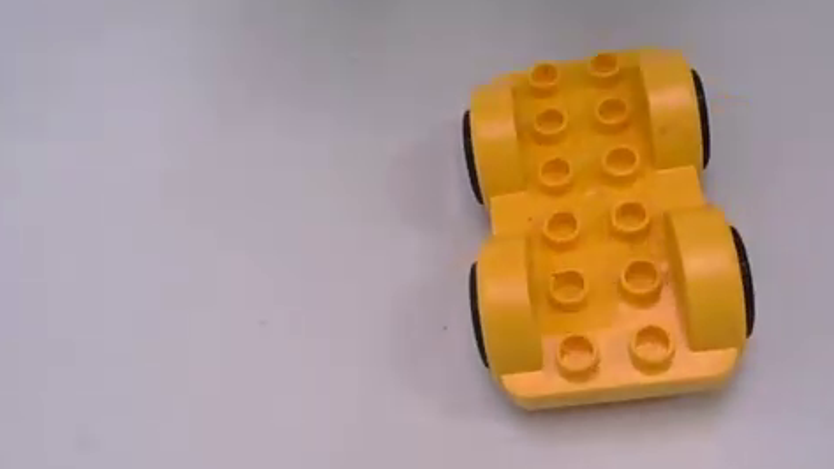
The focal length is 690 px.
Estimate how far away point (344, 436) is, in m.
0.177
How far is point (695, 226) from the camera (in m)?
0.144
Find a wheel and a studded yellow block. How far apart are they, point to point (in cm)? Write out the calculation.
Wheel: at (468, 145), depth ≈ 18.1 cm
Studded yellow block: at (614, 286), depth ≈ 15.1 cm
Difference across the image ≈ 4.9 cm
Depth difference = 18.1 - 15.1 = 3.0 cm
Straight-line distance = √(difference across the image² + depth difference²) = √(4.9² + 3.0²) = 5.7 cm
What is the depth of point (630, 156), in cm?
16.4
